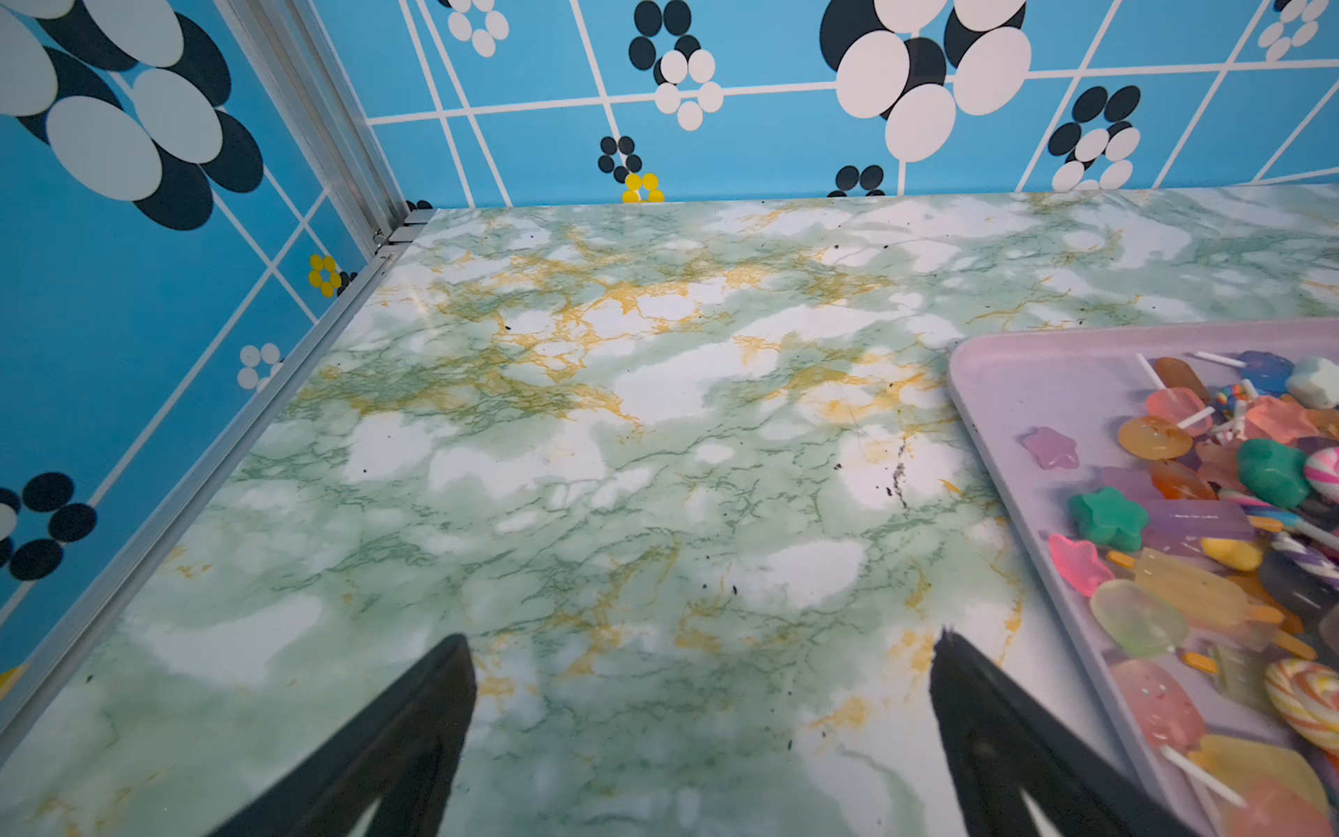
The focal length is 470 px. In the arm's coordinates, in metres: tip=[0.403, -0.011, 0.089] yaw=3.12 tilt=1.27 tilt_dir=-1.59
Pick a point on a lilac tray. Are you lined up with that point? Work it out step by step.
Lilac tray: at (1067, 381)
Where the gripper would land if it went straight down: (700, 748)
Offset right in the picture ~ 0.193 m
Offset up in the picture ~ 0.144 m
Picture right, in the arm's axes = (cos(yaw), sin(yaw)) = (cos(3.12), sin(3.12)) = (-1.000, 0.022)
Picture up, in the arm's axes = (-sin(yaw), cos(yaw)) = (-0.022, -1.000)
Move = offset right * picture right + offset up * picture up = 0.193 * (-1.000, 0.022) + 0.144 * (-0.022, -1.000) = (-0.196, -0.140) m
Goal = tip + move = (0.403, -0.011) + (-0.196, -0.140) = (0.207, -0.151) m
Length of the move = sqrt((-0.196)**2 + (-0.140)**2) = 0.241 m
Lined up (within 0.02 m)? 0.241 >= 0.02, so no
